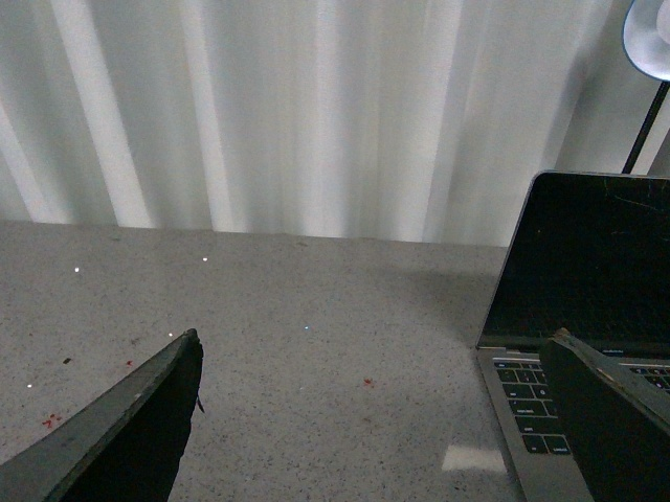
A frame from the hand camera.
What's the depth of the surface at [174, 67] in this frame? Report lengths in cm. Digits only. 54.8
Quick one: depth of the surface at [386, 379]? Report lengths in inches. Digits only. 16.2
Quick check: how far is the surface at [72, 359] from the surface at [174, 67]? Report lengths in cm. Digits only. 38.1
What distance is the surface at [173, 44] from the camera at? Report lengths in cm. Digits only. 53.0
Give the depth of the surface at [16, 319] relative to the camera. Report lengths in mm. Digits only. 469
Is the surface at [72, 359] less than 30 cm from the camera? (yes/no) no
